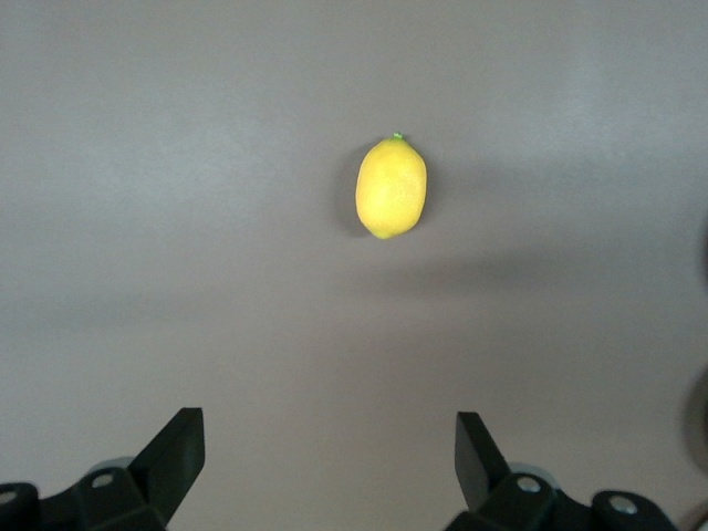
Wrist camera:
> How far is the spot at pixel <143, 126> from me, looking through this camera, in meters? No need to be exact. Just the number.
0.40
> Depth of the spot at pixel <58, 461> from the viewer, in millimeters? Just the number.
476
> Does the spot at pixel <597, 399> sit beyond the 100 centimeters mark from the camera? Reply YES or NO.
NO
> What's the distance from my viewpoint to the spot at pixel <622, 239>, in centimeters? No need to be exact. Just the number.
44
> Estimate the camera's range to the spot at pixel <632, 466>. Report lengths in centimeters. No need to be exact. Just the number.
50
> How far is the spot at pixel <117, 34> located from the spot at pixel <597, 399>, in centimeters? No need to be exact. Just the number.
61
